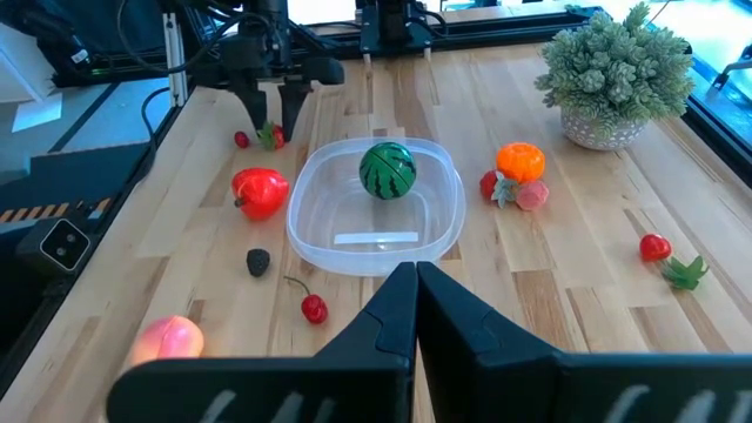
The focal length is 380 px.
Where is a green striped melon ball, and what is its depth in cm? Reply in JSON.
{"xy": [387, 170], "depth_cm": 39.5}
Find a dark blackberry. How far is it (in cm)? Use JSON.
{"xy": [256, 261], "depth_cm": 38.1}
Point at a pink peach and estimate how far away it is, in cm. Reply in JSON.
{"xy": [170, 338], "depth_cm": 30.4}
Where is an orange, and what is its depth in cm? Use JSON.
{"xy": [517, 162], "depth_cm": 41.8}
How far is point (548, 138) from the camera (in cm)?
50.5
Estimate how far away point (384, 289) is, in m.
0.085
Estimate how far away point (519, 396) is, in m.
0.043
